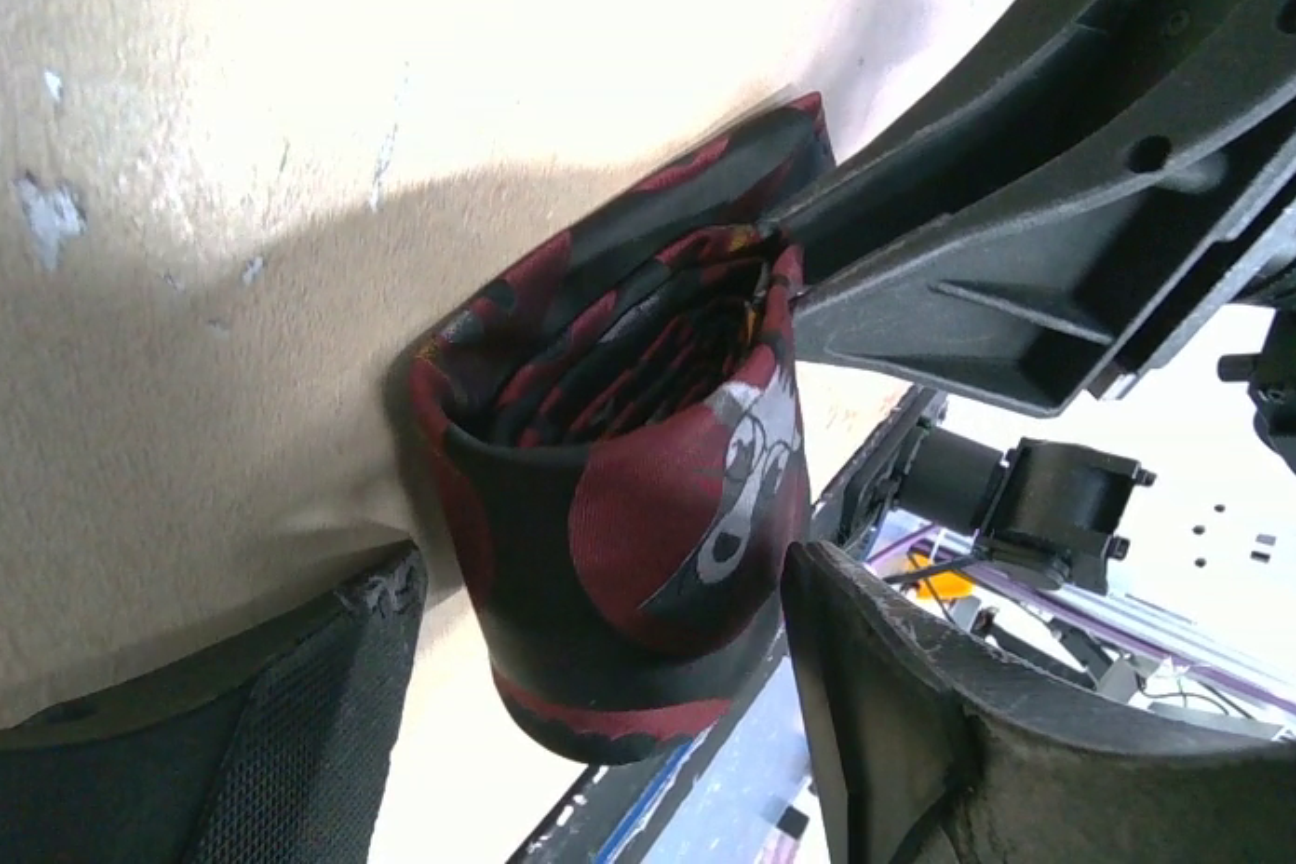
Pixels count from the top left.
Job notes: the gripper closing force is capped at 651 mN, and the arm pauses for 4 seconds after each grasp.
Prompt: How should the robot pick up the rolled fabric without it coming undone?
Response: Squeeze it gently from both sides so the layers stay together, and lift it slowly.

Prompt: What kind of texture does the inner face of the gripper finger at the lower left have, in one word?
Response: Mesh

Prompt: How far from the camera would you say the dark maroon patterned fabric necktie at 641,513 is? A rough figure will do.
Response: about 12 cm

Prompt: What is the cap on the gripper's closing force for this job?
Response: 651 mN

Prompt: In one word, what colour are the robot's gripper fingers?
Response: Black

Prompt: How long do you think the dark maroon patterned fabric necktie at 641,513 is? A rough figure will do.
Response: about 11 cm

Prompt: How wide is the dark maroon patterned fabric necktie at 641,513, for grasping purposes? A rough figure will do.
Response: about 6 cm

